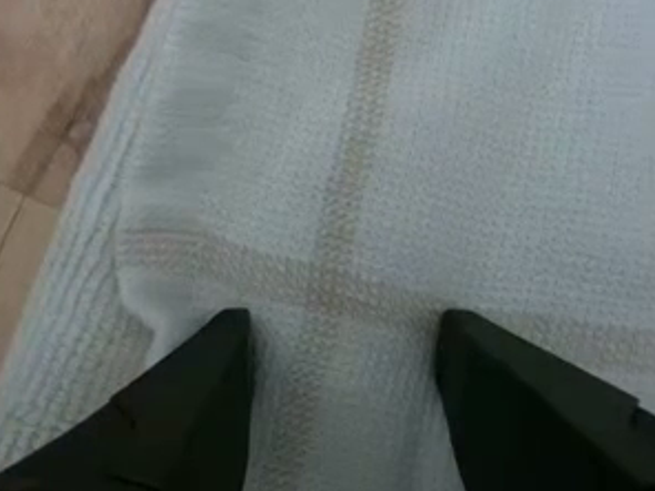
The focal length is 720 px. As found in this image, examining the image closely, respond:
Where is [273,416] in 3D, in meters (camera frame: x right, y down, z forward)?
(-0.008, 0.026, 0.108)

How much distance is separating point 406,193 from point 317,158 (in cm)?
1.5

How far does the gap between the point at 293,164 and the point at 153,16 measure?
3.2 cm

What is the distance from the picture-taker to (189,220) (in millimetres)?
110

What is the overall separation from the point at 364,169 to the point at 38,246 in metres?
0.051

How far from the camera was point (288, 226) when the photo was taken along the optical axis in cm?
11.3

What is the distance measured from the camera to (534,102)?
0.122 metres

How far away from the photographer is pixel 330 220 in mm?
114

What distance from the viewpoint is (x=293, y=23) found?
12.0 cm

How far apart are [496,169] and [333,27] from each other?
3.6cm

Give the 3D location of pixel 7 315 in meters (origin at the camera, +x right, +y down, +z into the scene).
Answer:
(-0.046, 0.010, 0.098)

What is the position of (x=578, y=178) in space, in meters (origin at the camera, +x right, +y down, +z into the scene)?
(0.040, -0.011, 0.120)

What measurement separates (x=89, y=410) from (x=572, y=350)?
74mm

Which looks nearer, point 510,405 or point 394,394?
point 510,405

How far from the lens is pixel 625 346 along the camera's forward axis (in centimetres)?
11.6

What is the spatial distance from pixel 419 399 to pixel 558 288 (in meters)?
0.028

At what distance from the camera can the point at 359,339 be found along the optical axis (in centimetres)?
11.2

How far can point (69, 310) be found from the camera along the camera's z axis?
10.3 cm

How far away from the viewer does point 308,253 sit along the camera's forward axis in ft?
0.370

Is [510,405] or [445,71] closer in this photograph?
[510,405]

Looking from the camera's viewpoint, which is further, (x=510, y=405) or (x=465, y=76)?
(x=465, y=76)
